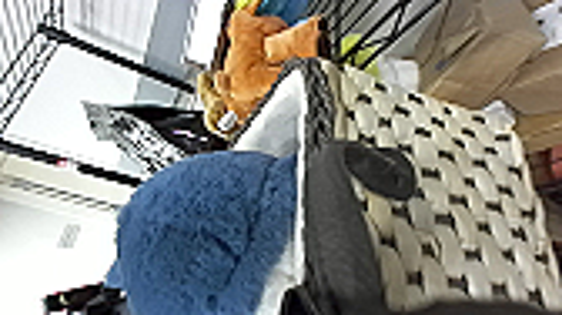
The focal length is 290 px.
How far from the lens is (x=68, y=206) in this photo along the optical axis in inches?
92.08

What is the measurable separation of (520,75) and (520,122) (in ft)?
0.318

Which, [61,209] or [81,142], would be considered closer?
[81,142]

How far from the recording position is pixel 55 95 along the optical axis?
40.65 inches

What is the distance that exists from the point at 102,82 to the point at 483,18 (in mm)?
1002

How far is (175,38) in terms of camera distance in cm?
73.2

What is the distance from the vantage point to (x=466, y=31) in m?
0.392

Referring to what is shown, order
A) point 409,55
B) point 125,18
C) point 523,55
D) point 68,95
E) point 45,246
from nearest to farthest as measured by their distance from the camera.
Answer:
point 523,55 < point 409,55 < point 125,18 < point 68,95 < point 45,246

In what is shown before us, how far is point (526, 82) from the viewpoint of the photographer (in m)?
0.398

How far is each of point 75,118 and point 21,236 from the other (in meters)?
1.671

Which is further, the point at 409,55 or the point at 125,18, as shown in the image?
the point at 125,18

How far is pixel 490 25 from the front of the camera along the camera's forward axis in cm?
36.2

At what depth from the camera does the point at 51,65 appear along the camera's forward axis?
2.961 ft

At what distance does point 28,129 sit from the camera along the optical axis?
124.8 cm

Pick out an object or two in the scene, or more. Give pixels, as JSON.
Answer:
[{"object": "basket", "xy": [443, 209]}]

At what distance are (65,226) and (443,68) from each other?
274.9cm

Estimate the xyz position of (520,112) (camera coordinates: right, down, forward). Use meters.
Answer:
(0.394, -0.076, 0.461)

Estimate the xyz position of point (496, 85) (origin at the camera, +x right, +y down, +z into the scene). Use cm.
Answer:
(32.5, -10.8, 42.1)
